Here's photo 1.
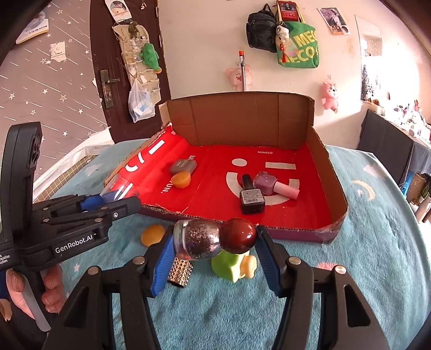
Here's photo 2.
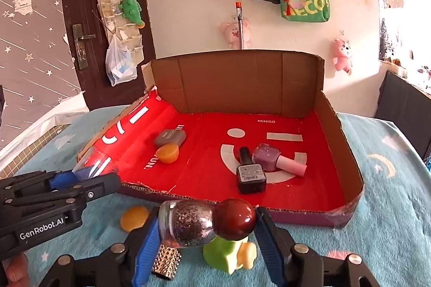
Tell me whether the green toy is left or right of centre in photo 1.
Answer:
Left
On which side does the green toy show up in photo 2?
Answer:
Left
